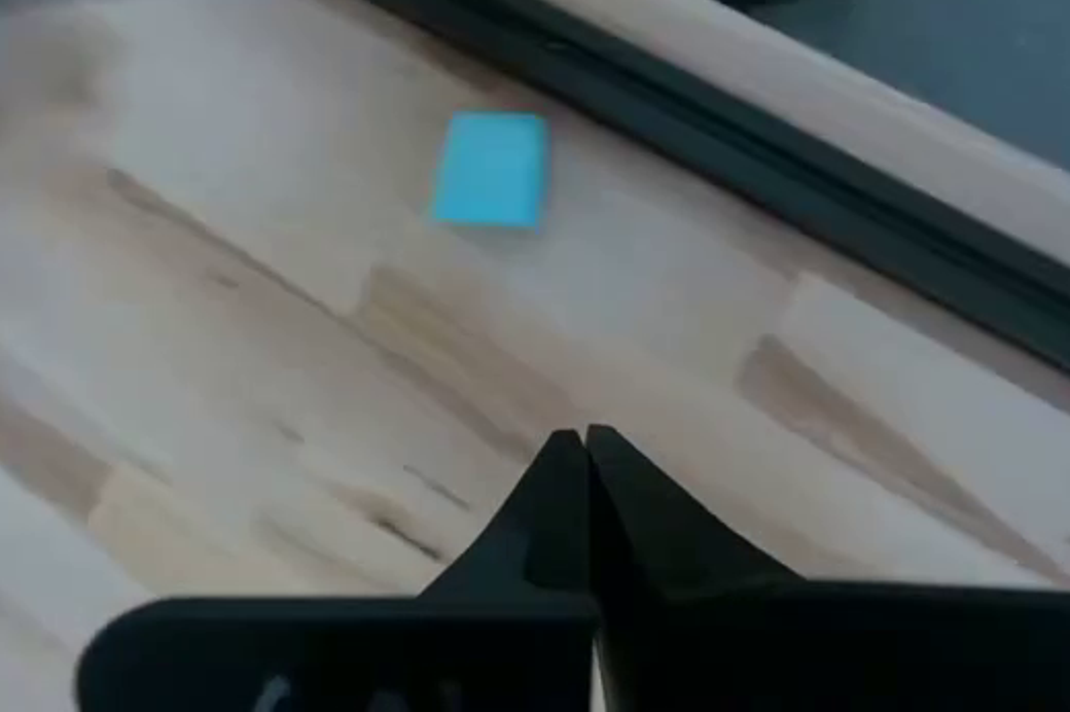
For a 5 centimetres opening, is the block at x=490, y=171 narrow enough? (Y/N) Y
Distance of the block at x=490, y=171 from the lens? 0.195 metres from the camera.
